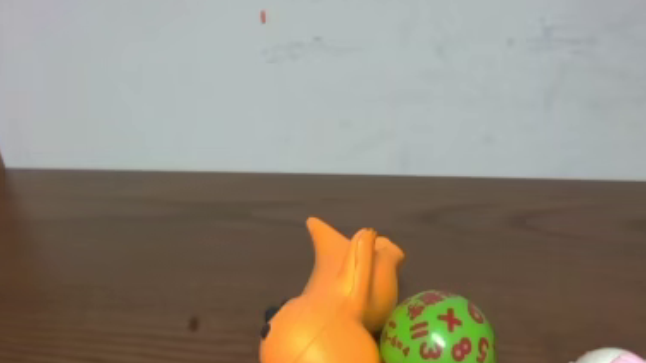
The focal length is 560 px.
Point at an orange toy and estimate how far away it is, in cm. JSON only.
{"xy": [317, 350], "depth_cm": 29.5}
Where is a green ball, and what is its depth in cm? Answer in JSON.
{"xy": [439, 333], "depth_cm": 29.6}
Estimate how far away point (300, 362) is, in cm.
29.3
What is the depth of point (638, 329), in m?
0.387
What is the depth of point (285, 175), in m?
0.648
